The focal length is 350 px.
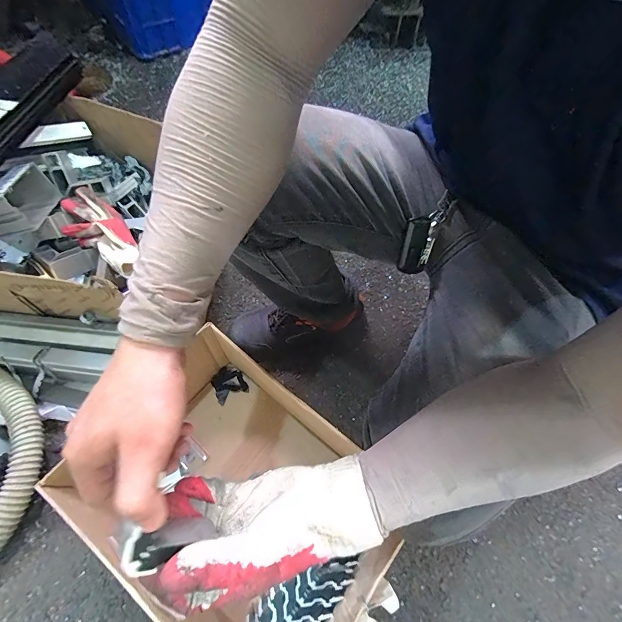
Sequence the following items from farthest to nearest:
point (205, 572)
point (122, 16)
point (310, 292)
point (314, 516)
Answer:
point (122, 16) > point (310, 292) > point (314, 516) > point (205, 572)

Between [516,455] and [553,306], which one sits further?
[553,306]

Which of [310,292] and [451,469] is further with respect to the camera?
[310,292]

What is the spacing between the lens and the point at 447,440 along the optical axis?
290 mm

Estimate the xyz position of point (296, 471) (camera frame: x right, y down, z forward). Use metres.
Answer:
(-0.012, 0.140, 0.308)

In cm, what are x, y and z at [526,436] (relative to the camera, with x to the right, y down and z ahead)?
(16.6, 9.7, 27.3)

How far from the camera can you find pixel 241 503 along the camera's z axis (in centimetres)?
30.3

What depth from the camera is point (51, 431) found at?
655 mm

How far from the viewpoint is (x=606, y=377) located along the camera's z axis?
264mm

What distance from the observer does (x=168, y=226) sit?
248mm

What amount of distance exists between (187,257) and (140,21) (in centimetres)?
138.0

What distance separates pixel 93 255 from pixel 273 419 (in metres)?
0.500

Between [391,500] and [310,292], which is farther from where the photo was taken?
[310,292]

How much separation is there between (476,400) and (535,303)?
0.498ft

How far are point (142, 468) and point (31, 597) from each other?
579 mm

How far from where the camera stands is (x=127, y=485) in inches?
8.35

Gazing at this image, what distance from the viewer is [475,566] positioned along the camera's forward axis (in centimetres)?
59.5

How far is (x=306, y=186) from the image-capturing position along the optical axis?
1.188 feet

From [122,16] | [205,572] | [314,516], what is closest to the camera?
[205,572]

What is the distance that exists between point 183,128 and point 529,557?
2.624 ft

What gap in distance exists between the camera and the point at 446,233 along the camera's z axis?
428 millimetres

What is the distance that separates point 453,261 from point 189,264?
1.017 ft

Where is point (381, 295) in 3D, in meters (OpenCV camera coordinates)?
(0.167, -0.037, 0.834)
